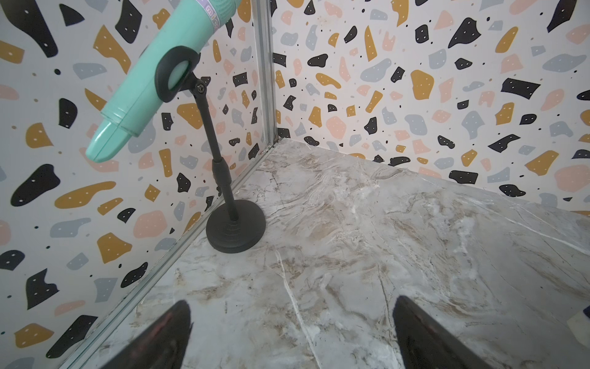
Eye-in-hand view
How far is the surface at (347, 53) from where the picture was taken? Approximately 44.6 cm.
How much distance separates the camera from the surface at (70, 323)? Roughly 30.6 cm from the viewpoint.
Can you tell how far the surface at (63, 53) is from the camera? Estimated at 23.0 cm.
